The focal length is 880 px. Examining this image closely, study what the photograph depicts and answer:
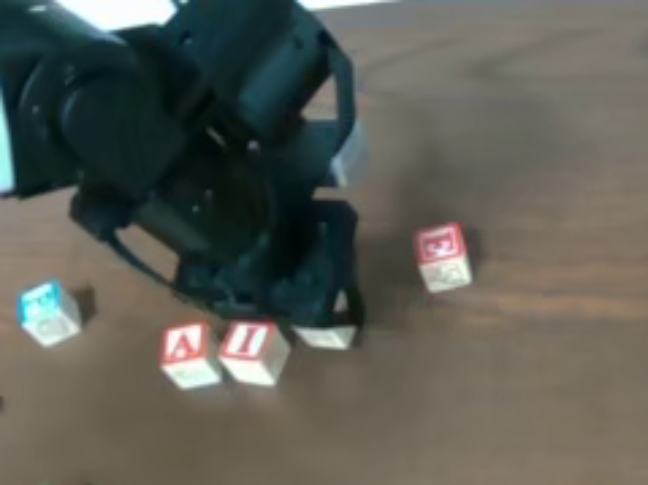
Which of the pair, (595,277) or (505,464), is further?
(595,277)

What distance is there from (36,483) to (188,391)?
11.3cm

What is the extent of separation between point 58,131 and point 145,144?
0.035 meters

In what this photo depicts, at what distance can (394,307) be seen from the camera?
23.08 inches

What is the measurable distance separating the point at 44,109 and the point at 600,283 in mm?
347

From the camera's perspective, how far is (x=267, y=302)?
0.485 m

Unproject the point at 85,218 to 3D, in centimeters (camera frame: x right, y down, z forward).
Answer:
(-10.6, -1.0, 42.1)

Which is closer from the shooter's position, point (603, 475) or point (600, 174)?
point (603, 475)

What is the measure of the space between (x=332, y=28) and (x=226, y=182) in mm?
413

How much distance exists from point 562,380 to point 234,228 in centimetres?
21.6

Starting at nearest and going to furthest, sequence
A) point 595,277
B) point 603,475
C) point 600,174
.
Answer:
point 603,475
point 595,277
point 600,174

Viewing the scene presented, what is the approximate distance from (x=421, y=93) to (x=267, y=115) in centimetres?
31.7

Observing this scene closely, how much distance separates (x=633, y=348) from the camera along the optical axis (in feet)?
1.664

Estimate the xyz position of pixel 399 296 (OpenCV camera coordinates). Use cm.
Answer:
(5.3, 3.7, 59.0)

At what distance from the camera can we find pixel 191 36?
0.411 metres

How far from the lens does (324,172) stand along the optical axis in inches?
19.92

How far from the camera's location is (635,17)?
689 mm

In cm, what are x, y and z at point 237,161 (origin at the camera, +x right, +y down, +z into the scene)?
(-3.9, -3.8, 43.6)

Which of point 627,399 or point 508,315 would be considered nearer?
point 627,399

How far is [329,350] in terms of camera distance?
1.908 feet

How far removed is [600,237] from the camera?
0.566 meters

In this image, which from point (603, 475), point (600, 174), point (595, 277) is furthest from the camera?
point (600, 174)

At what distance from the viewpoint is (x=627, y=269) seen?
21.39 inches
